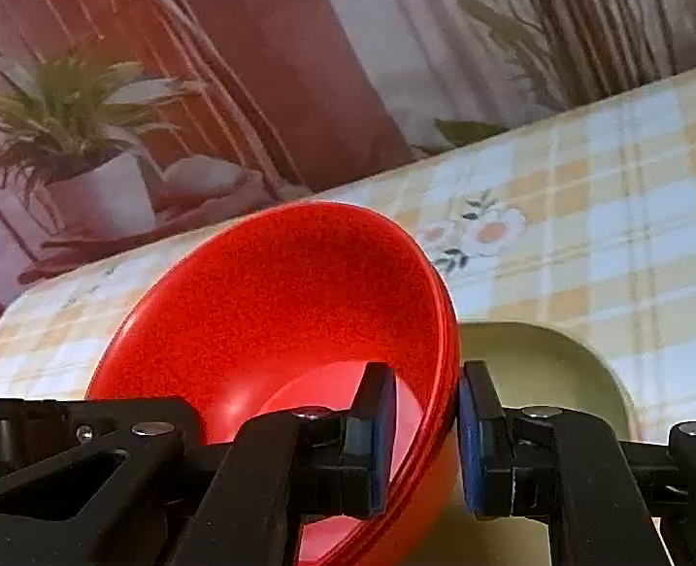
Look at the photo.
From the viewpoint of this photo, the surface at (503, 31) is 48 centimetres away.
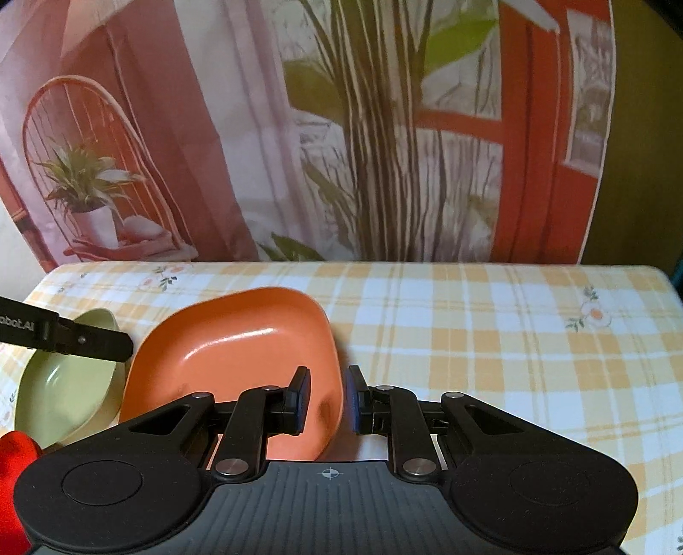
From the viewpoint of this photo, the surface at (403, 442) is 7 centimetres away.
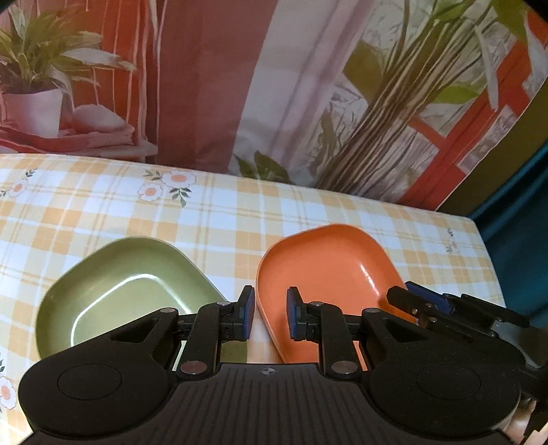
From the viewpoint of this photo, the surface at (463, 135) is 28 centimetres away.
